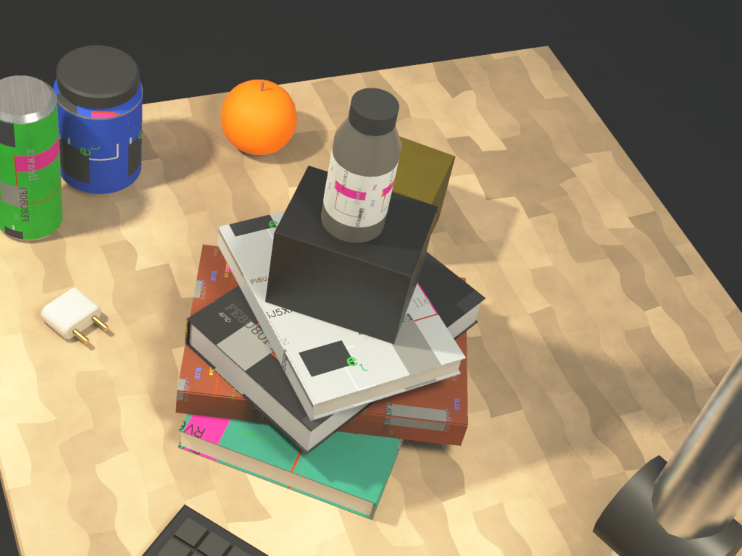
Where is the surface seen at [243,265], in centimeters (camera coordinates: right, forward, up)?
(-9.2, 91.0, 0.9)

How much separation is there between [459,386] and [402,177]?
0.193 m

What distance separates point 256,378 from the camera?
86.9cm

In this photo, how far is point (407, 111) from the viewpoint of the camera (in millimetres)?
1198

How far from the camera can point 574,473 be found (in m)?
0.950

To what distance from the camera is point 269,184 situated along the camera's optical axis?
110.6 centimetres

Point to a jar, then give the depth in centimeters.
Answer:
[99,119], 99.9 centimeters

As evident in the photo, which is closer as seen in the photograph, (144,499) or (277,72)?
(144,499)

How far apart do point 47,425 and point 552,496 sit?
37.1cm

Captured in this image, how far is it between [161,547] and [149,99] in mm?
1550

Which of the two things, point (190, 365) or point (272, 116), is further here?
point (272, 116)

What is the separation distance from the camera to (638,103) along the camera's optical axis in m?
2.487

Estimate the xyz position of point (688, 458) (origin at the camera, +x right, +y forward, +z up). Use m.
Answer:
(0.168, 0.673, -0.096)

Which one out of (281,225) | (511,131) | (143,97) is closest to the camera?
(281,225)

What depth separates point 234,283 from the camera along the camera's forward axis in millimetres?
961

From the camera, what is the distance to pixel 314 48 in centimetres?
245.4

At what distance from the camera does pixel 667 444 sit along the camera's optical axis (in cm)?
98.1

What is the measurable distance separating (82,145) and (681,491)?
0.569 metres

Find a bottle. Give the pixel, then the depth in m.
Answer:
(362,167), 0.790 m
